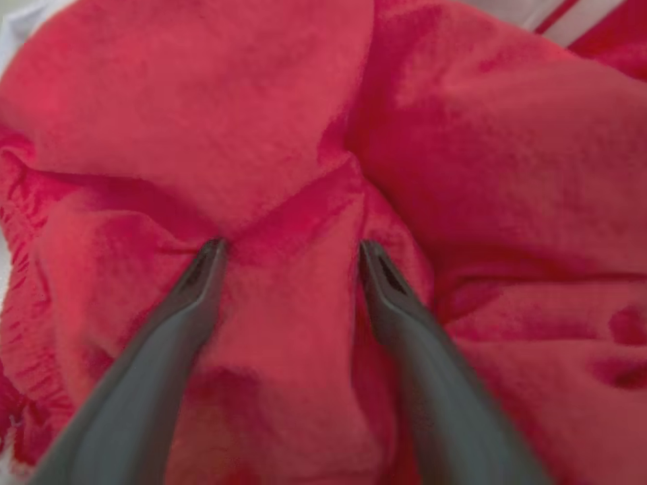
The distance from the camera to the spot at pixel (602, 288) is 8.9 centimetres.
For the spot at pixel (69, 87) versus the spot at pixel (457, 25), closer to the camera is the spot at pixel (69, 87).
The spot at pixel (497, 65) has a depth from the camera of 10.4 centimetres.
